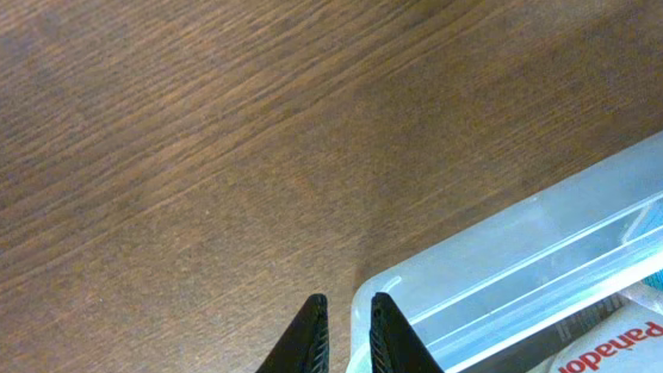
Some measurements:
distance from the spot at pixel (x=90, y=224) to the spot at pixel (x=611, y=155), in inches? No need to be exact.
10 inches
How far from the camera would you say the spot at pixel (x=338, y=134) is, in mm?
187 millimetres
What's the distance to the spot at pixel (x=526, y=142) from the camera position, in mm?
186 millimetres
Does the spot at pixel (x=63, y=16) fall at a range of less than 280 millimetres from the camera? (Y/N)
Y
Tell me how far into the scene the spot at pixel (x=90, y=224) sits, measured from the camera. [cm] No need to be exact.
19 centimetres
